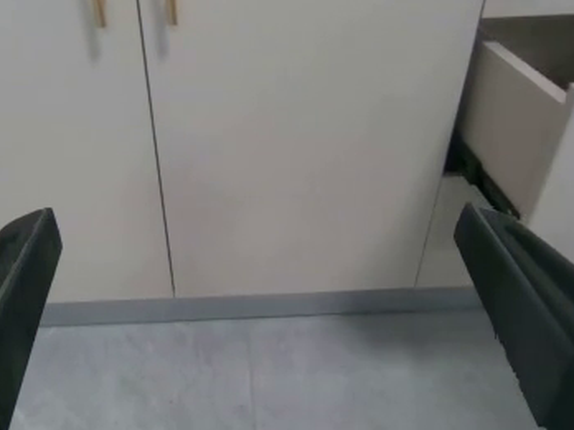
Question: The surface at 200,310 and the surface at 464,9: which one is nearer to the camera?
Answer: the surface at 464,9

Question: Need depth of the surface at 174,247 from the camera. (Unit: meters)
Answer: 0.854 m

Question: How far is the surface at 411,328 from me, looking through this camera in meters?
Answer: 1.042 m

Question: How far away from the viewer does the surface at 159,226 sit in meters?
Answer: 0.825 m

